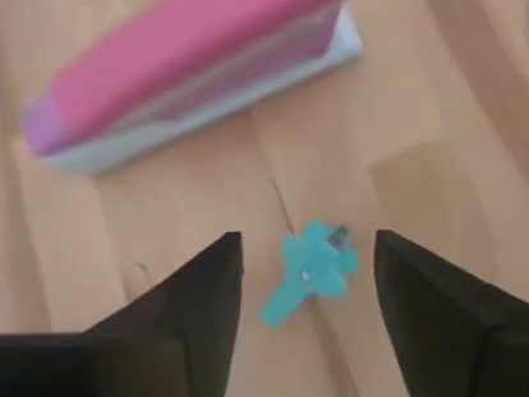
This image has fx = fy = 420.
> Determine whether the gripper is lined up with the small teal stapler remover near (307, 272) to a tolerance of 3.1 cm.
no
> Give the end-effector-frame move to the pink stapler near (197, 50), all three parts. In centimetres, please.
left by 4.0 cm, up by 4.5 cm, forward by 7.5 cm
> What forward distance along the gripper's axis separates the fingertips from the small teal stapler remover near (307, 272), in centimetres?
7.5 cm
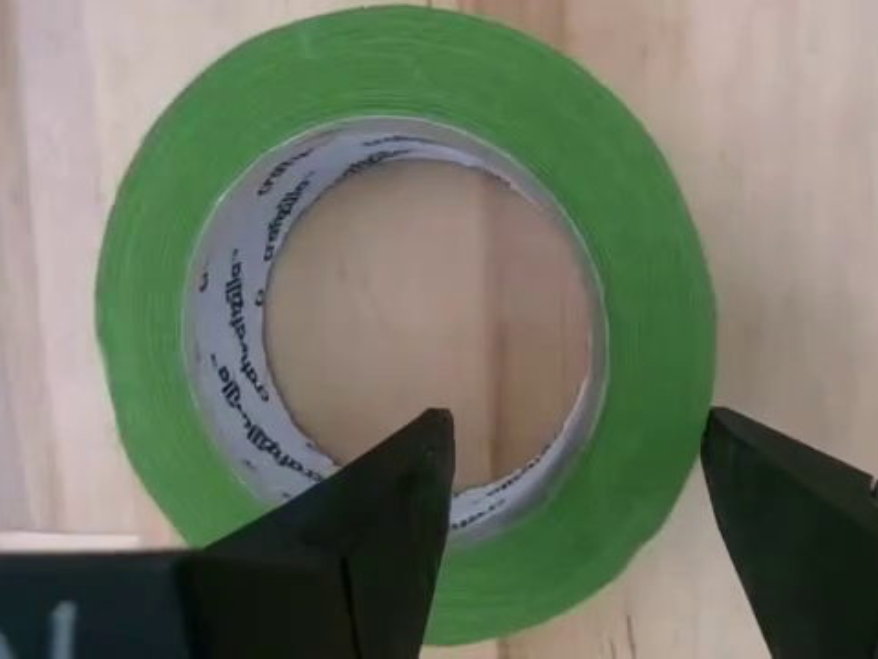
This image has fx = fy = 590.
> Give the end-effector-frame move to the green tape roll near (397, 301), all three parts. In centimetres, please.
left by 3.9 cm, up by 1.8 cm, forward by 2.7 cm
